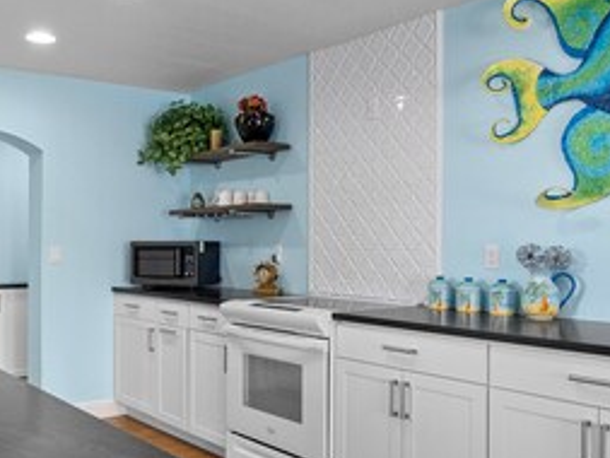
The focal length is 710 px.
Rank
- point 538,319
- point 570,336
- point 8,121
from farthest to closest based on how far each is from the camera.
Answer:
point 8,121
point 538,319
point 570,336

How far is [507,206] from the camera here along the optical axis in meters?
3.27

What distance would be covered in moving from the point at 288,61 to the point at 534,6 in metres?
1.68

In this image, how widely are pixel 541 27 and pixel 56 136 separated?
10.1ft

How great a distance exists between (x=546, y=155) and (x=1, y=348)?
440 centimetres

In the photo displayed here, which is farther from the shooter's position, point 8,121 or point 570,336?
point 8,121

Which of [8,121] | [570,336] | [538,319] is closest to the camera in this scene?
[570,336]

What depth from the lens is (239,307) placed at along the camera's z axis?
3.64 m

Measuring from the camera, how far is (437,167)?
3.56m

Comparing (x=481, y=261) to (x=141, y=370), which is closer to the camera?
(x=481, y=261)

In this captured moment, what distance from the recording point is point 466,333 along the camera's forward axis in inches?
106

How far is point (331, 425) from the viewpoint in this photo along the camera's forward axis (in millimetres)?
3228

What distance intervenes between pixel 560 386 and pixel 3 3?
2866 millimetres

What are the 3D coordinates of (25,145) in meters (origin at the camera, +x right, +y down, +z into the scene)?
(-1.89, -0.56, 4.59)

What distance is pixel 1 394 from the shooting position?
57.2 inches

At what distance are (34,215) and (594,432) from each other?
368cm

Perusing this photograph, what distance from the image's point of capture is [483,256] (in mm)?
3351

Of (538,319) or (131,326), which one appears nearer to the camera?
(538,319)

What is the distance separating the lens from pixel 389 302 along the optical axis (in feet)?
12.5

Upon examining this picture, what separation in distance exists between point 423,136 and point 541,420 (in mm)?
1605

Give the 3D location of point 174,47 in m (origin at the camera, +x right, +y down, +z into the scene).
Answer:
(-0.77, -1.05, 4.07)

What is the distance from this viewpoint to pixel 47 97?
462cm

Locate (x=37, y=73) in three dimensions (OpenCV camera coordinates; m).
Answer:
(-1.79, -1.03, 4.57)
